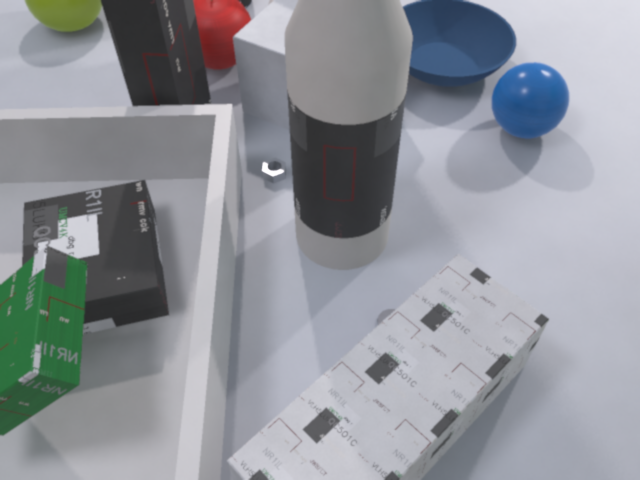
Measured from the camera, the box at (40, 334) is 34.6cm away.
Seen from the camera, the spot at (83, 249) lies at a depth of 46.5cm.
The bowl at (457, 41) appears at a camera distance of 67.7cm.
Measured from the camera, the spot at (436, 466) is 40.7cm away.
